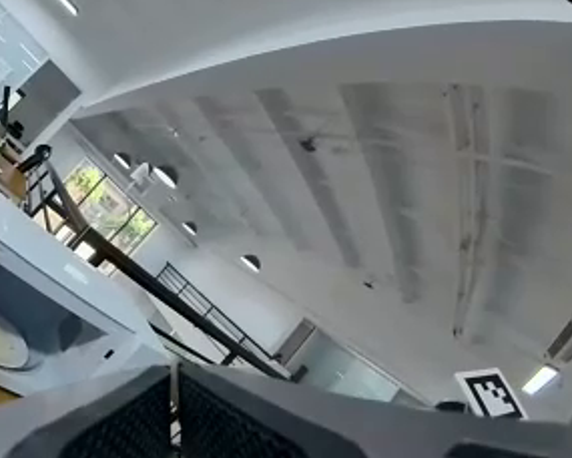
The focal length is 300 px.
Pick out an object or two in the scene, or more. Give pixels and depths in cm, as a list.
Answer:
- plate (1, 342): 37.7 cm

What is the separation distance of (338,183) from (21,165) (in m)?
3.882

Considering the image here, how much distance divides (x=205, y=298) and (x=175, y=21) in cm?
517.1

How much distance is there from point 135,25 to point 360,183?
3.746 metres

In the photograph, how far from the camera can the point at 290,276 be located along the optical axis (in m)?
6.889

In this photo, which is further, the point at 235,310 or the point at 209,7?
the point at 235,310

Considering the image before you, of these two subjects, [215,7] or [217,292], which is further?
[217,292]

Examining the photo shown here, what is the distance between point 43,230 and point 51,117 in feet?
16.347

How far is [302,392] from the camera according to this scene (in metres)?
0.090

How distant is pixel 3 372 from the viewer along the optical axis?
33.8cm

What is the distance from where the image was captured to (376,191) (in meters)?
4.025

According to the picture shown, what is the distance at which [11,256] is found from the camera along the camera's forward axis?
0.308 metres

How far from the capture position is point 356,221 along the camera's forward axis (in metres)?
4.790

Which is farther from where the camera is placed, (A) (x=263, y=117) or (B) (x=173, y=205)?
(B) (x=173, y=205)

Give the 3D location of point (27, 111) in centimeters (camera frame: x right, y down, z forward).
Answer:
(-400.3, -194.7, 342.8)

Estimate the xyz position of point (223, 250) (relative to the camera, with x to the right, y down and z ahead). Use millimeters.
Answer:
(-1308, 465, 6475)

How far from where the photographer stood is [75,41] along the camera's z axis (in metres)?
3.617

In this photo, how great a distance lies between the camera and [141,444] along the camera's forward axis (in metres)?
0.077
